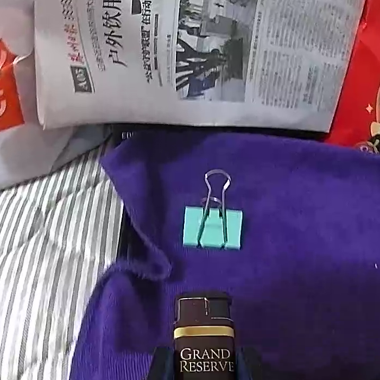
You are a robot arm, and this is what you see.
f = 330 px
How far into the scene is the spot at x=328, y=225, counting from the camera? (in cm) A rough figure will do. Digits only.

27

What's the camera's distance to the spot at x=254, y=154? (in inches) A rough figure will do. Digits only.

12

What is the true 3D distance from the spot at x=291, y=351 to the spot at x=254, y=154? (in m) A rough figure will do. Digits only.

0.18

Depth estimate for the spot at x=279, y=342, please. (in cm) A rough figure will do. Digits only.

18

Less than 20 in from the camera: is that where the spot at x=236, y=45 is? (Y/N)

Y

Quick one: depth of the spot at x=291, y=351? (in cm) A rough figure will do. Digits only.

18

